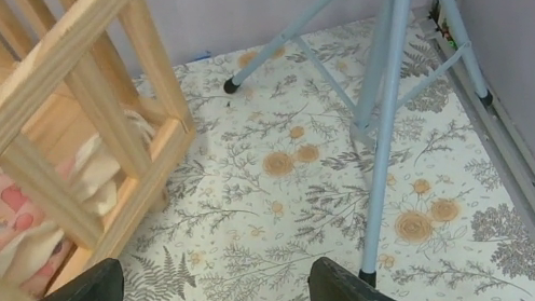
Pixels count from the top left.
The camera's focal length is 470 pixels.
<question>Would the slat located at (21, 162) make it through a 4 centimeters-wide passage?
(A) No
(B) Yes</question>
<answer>B</answer>
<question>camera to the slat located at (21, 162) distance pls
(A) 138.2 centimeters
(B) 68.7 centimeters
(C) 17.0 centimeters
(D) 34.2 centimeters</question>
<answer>D</answer>
